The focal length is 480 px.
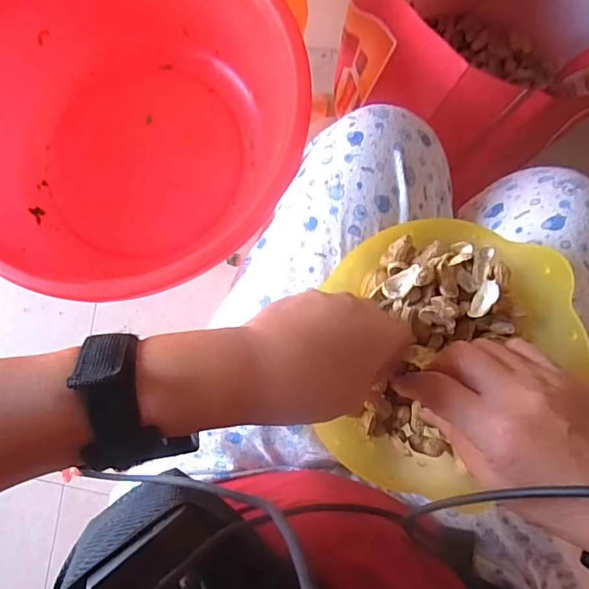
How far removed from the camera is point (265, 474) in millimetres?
367

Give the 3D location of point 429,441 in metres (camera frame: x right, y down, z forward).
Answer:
(0.093, 0.104, 0.343)

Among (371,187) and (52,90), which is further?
(52,90)

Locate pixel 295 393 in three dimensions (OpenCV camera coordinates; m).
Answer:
(0.000, 0.048, 0.228)

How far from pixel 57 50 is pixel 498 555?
2.123 ft

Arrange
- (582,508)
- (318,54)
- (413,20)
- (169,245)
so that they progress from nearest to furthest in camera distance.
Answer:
(582,508), (413,20), (169,245), (318,54)

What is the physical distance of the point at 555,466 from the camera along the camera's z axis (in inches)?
9.71

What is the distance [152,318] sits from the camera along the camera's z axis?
0.782 metres

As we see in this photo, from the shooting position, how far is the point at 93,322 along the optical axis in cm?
78.0

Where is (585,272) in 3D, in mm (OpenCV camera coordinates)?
(205, -14, 371)

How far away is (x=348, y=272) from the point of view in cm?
36.5

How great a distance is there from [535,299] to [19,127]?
0.538 metres

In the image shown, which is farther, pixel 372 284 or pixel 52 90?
pixel 52 90

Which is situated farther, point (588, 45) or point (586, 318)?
point (588, 45)

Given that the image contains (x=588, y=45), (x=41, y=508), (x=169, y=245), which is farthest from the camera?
(x=41, y=508)

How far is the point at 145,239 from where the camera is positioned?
0.540 meters

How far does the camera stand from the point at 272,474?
367 millimetres

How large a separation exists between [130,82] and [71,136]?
3.73 inches

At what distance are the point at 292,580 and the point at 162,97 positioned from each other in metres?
0.520

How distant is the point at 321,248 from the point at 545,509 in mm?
214

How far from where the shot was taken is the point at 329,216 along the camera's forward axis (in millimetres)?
370

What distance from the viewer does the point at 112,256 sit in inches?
20.73

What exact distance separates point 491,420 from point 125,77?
0.544m
